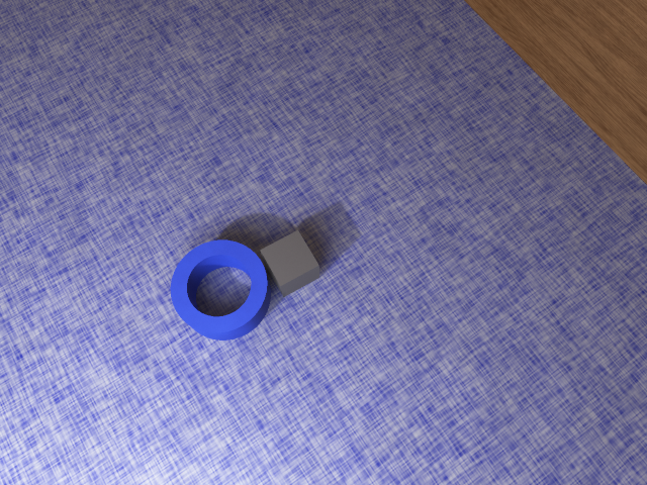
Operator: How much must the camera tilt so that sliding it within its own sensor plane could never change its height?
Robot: 20°.
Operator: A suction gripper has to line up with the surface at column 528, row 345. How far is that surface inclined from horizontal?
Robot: 0°.
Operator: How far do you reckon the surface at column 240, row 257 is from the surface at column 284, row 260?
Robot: 54mm.
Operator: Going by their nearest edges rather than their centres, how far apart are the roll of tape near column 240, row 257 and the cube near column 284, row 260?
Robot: 5mm.
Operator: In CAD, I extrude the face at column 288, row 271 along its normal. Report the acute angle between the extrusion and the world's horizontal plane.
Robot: 90°.
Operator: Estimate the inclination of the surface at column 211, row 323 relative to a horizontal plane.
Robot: 0°.
